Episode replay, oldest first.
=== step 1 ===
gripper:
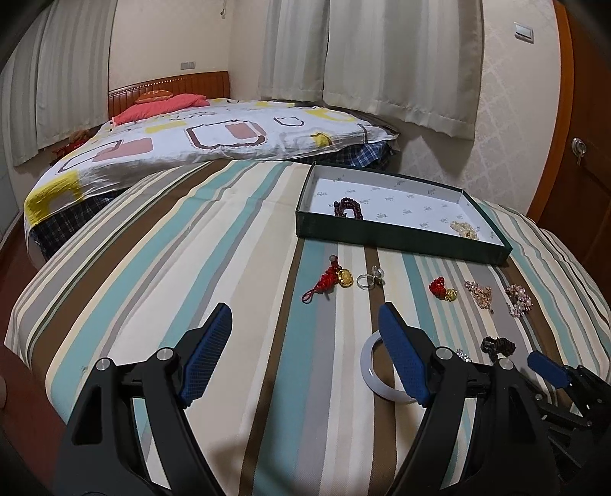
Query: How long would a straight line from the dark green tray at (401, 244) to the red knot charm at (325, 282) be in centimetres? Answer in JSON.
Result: {"answer_cm": 12.2}
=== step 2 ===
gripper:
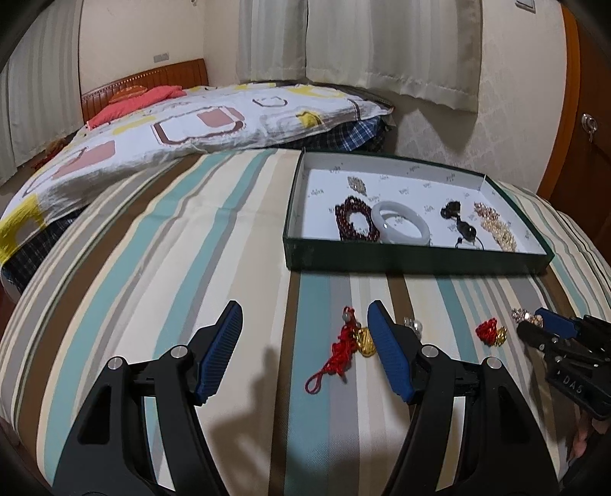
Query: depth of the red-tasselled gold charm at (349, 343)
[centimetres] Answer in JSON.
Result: {"answer_cm": 14.0}
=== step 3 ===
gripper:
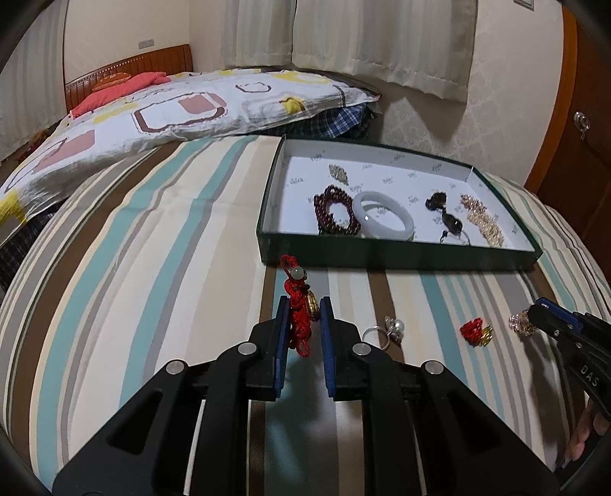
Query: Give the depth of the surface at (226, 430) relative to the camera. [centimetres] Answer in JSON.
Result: {"answer_cm": 4.2}
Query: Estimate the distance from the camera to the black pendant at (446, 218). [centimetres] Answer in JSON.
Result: {"answer_cm": 23.8}
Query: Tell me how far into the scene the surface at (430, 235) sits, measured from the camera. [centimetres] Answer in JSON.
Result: {"answer_cm": 22.7}
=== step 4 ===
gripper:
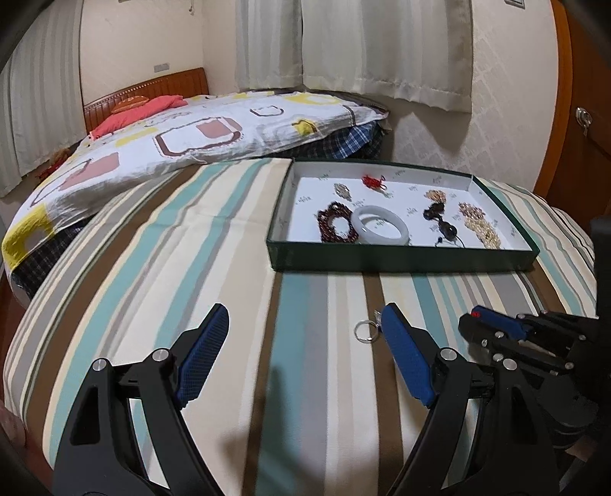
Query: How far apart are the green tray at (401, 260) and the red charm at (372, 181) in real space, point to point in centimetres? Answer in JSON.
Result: {"answer_cm": 17.9}
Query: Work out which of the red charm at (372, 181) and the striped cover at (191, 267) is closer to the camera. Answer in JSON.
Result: {"answer": "striped cover"}
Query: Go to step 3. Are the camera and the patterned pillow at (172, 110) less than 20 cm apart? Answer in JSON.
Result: {"answer": false}
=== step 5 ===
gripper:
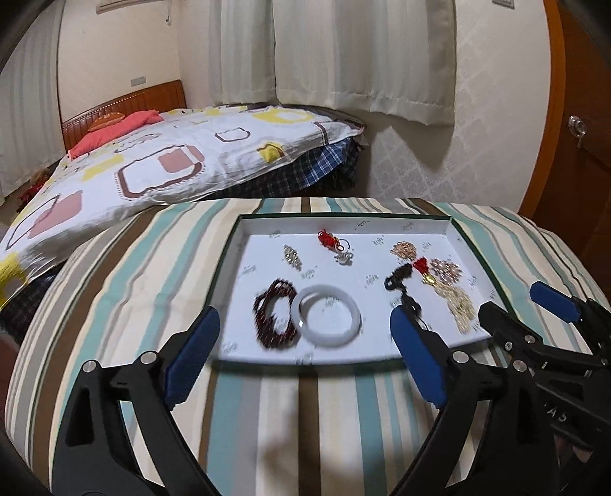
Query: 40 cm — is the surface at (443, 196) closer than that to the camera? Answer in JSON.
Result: {"answer": false}
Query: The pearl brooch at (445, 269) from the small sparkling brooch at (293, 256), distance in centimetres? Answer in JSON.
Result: {"answer_cm": 20.1}
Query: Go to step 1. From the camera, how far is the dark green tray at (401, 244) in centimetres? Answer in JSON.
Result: {"answer_cm": 27.8}
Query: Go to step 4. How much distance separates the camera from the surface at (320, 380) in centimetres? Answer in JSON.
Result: {"answer_cm": 14.1}
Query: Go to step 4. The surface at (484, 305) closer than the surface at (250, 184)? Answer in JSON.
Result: {"answer": true}
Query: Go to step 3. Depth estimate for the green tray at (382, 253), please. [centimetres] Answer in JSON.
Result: {"answer_cm": 17.5}
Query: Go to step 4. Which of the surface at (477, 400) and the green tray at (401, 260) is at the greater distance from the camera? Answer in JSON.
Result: {"answer": "green tray at (401, 260)"}
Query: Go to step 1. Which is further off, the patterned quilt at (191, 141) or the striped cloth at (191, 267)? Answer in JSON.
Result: {"answer": "patterned quilt"}
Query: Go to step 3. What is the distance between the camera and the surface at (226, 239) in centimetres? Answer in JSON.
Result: {"answer_cm": 20.4}
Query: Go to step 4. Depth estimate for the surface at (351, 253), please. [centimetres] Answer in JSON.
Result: {"answer_cm": 20.0}
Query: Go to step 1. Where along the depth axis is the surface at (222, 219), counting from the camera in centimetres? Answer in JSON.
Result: {"answer_cm": 31.1}
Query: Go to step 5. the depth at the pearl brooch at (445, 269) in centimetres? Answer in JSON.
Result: {"answer_cm": 26.6}
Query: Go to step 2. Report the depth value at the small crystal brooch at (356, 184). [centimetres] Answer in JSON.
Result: {"answer_cm": 30.2}
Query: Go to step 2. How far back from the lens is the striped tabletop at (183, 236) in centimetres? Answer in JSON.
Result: {"answer_cm": 22.6}
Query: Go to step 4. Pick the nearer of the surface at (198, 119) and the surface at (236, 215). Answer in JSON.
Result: {"answer": "surface at (236, 215)"}
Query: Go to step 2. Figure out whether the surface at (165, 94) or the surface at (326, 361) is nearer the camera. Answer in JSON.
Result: {"answer": "surface at (326, 361)"}
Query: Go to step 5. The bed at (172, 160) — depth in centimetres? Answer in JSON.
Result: {"answer_cm": 56.7}
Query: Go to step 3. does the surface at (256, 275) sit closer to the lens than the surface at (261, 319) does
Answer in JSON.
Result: {"answer": false}
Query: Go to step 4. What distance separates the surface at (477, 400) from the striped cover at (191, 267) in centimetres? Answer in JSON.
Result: {"answer_cm": 28.7}
